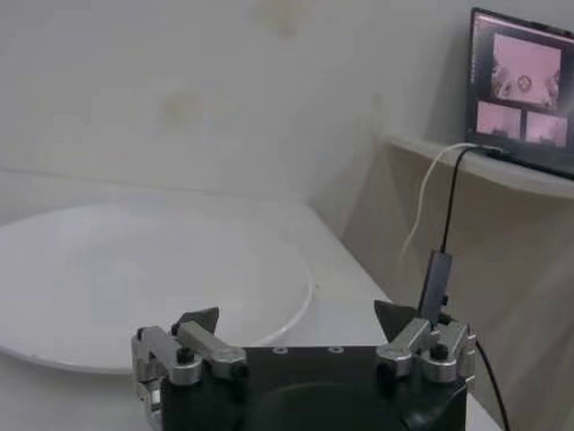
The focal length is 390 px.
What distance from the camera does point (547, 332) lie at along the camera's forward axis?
1019mm

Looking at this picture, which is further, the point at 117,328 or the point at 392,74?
the point at 392,74

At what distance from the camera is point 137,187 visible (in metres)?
0.673

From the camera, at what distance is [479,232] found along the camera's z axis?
87.2cm

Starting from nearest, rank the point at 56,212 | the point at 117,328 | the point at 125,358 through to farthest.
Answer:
the point at 125,358
the point at 117,328
the point at 56,212

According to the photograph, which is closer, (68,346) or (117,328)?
(68,346)

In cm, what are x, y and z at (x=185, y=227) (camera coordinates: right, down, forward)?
(-13.2, 1.6, 49.8)

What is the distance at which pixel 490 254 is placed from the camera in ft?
2.942

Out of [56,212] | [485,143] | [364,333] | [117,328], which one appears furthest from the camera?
[485,143]

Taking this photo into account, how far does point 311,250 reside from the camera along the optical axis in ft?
1.772

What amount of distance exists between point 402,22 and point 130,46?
49.1 centimetres

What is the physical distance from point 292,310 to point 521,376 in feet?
3.367

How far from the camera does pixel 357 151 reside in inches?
30.64

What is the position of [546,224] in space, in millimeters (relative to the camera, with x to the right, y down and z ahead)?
(611, 21, 909)

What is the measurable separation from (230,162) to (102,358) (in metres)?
0.515

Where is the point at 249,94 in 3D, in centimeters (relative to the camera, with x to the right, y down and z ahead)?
(-6.8, -21.7, 69.6)

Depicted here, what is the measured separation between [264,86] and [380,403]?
25.40 inches

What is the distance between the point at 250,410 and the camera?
0.413 feet

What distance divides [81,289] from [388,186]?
636mm

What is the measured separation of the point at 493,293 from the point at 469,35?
586 mm

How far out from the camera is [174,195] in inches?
26.68

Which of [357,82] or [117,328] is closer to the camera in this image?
[117,328]

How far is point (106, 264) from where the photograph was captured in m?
0.393
